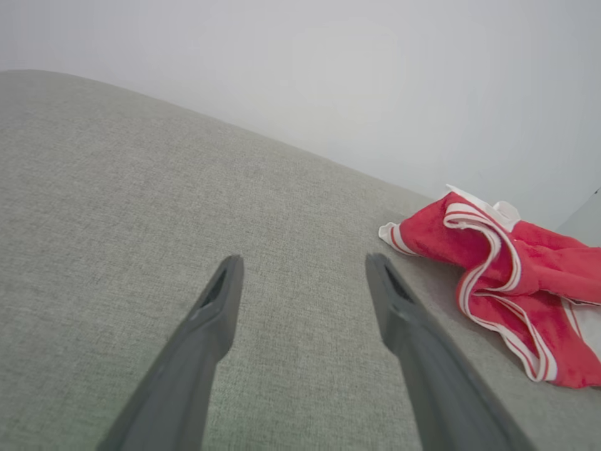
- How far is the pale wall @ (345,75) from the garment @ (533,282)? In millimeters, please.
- 391 mm
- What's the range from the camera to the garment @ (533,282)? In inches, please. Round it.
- 10 in
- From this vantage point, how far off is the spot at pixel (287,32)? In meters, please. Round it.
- 0.45 m
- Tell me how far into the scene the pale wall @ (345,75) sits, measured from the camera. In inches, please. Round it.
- 19 in
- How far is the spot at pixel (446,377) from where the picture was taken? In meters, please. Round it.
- 0.06 m
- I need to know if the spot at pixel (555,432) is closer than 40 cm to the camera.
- yes
